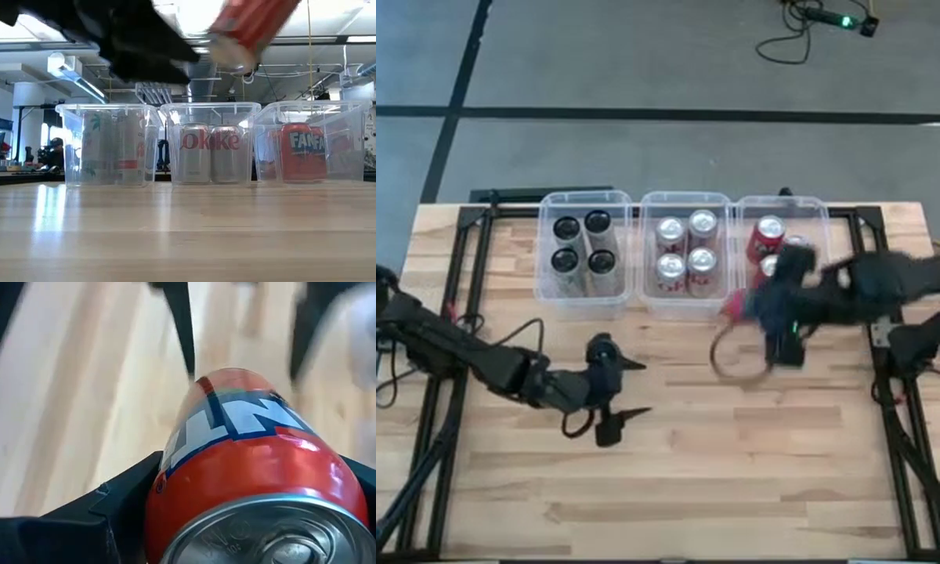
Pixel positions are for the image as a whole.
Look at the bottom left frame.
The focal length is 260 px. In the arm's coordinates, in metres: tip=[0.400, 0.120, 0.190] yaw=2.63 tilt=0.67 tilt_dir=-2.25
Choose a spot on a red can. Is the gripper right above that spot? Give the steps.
Red can: at (258, 477)
Where the gripper would land: (248, 465)
Gap right in the picture: about -0.009 m (as if seen from straight overhead; perspective puts the point's pixel right of the landing spot)
Gap up in the picture: about -0.009 m
Picture right, in the arm's axes = (cos(yaw), sin(yaw)) = (cos(2.63), sin(2.63)) = (-0.872, 0.490)
Picture up, in the arm's axes = (-sin(yaw), cos(yaw)) = (-0.490, -0.872)
Move = gap right * picture right + gap up * picture up = -0.009 * (-0.872, 0.490) + (-0.009) * (-0.490, -0.872) = (0.012, 0.003) m
New position = tip + move = (0.400, 0.120) + (0.012, 0.003) = (0.412, 0.123) m
Length of the move = sqrt(0.012^2 + 0.003^2) = 0.012 m
Lined up (within 0.02 m)? 0.012 < 0.02, so yes
